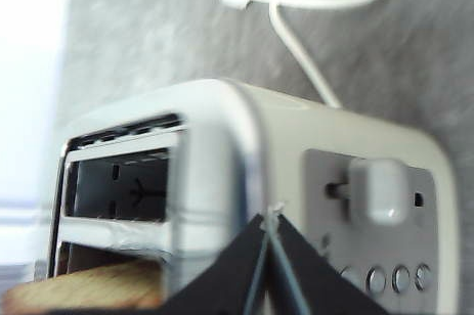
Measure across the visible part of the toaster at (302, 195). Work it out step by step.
Physical span ≈ 26.3 cm
Opposite edges: (59, 175), (455, 208)
Span in the image = √((455 − 59)² + (208 − 175)²) = 397 px
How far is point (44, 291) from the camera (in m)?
0.242
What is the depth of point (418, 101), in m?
0.332
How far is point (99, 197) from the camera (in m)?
0.318
